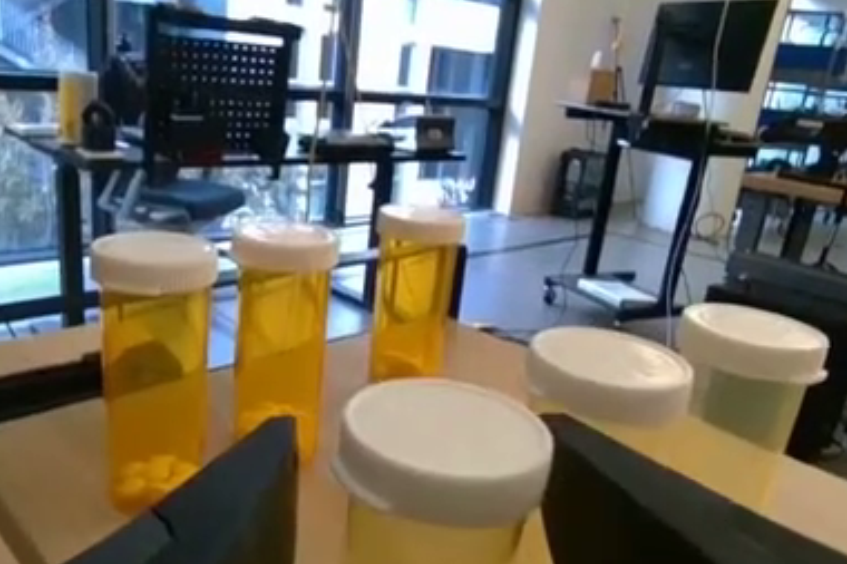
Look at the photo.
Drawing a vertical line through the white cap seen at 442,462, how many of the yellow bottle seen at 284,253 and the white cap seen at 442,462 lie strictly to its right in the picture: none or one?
none
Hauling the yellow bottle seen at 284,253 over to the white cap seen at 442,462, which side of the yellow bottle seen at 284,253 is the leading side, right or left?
right
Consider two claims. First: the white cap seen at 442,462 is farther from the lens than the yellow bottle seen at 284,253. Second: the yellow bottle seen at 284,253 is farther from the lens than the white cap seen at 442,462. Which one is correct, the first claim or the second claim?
the second claim
